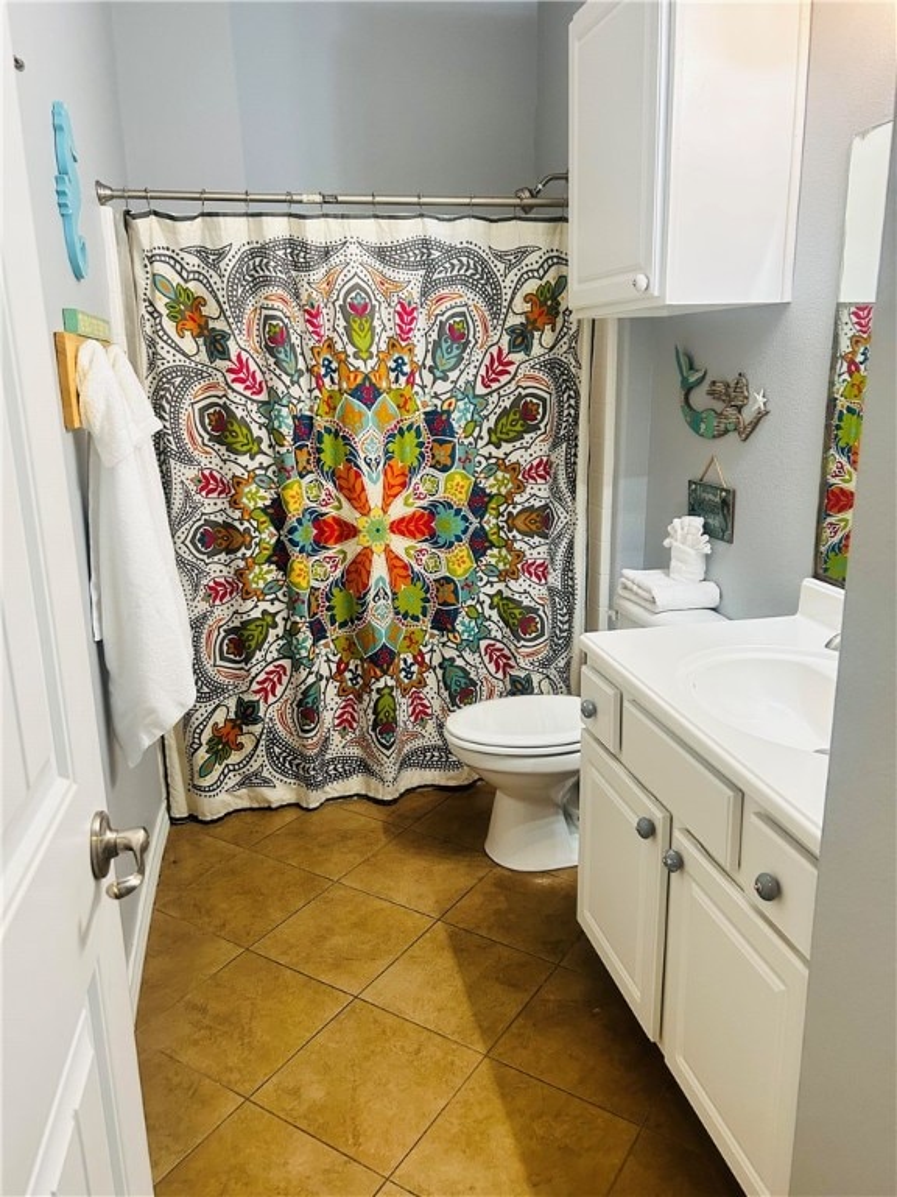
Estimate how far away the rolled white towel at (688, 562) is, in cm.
225.8
